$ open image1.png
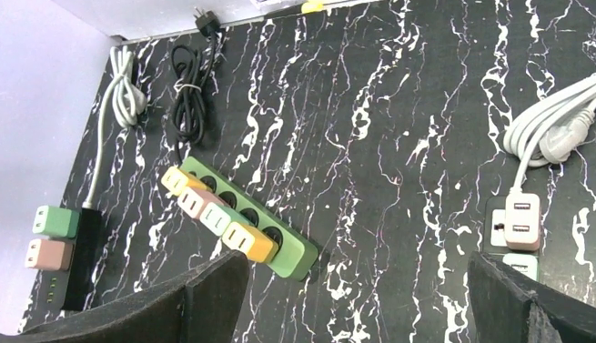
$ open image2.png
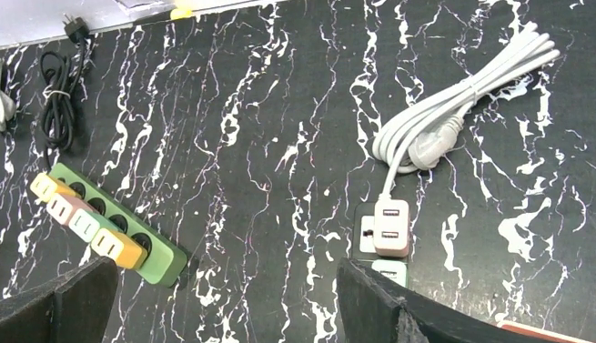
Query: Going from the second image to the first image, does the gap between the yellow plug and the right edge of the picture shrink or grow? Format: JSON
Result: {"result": "shrink"}
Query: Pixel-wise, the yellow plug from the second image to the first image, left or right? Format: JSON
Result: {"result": "right"}
